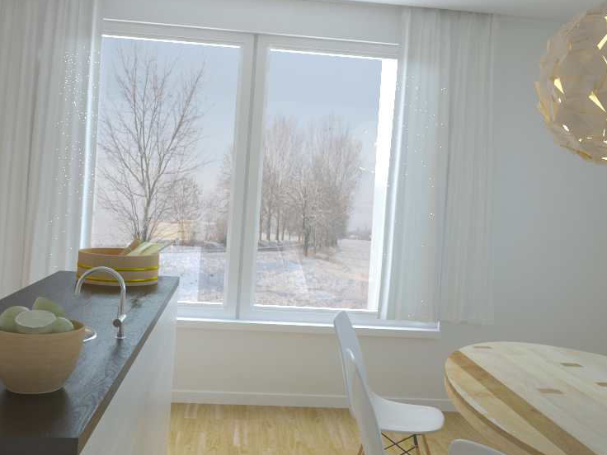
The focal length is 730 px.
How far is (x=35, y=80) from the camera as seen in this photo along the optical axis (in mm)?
4628

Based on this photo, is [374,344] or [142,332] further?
[374,344]

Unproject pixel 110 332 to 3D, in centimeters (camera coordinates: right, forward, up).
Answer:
(-61, 235, -33)

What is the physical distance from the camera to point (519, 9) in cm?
466

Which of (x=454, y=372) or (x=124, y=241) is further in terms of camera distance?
(x=124, y=241)

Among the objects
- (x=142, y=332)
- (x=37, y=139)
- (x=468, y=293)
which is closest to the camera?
(x=142, y=332)

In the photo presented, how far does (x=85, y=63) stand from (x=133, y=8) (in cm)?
47

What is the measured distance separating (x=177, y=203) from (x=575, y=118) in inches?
117

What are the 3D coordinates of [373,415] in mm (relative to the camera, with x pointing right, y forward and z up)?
(221, 2358, -592)

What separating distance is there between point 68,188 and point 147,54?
102 cm

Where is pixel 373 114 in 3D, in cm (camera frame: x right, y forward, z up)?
(48, 496, 78)

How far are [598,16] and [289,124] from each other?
2.69m

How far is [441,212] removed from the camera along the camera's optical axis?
484 cm

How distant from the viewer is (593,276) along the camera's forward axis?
5.08 meters

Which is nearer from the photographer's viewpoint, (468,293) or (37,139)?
(37,139)

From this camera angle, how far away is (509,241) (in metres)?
5.01

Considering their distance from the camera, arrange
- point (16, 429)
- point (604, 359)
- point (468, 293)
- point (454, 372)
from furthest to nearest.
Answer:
point (468, 293)
point (604, 359)
point (454, 372)
point (16, 429)

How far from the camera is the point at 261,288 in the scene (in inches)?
196

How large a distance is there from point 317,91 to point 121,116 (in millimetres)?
1321

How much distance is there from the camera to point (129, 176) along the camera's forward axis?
4.84m

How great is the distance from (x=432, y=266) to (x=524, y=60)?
61.6 inches

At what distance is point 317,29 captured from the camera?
15.8ft

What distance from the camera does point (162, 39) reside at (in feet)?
15.7
